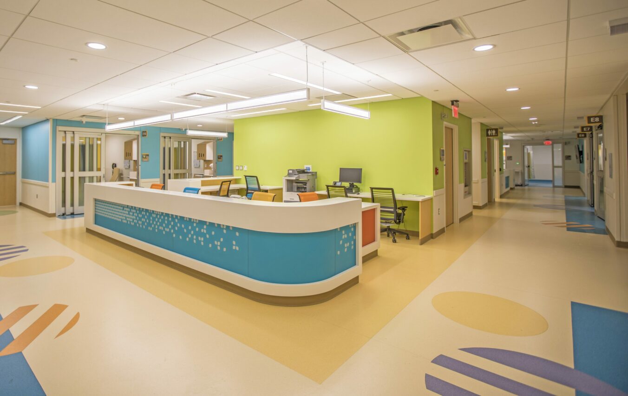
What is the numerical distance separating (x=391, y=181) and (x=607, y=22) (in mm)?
4468

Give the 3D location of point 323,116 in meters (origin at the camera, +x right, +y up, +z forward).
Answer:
(0.24, 2.02, 8.27)

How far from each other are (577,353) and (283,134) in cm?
774

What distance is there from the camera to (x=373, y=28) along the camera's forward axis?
10.7ft

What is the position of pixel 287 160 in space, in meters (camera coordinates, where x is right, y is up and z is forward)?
(-0.72, 1.03, 9.10)

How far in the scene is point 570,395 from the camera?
2.13 m

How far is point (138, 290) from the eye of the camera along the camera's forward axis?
3928mm

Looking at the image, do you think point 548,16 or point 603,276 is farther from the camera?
point 603,276

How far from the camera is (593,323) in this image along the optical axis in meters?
3.11

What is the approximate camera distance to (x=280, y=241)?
3510mm

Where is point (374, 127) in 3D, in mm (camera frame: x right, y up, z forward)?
(1333, 1560, 7398)

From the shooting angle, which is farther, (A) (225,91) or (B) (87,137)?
(B) (87,137)

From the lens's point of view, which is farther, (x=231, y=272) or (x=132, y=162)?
(x=132, y=162)

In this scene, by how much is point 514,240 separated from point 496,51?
411 centimetres

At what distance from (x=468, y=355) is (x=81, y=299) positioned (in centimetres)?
389

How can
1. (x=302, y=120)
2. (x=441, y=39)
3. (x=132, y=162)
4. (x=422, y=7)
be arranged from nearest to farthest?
(x=422, y=7), (x=441, y=39), (x=302, y=120), (x=132, y=162)

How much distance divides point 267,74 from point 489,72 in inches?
128

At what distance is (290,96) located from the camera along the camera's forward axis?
429cm

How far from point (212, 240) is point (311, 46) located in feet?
8.62

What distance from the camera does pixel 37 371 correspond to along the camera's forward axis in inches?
94.4

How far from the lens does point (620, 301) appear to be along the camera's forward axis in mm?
3615

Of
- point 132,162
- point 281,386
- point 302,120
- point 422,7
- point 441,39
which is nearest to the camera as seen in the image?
point 281,386

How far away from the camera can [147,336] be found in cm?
287
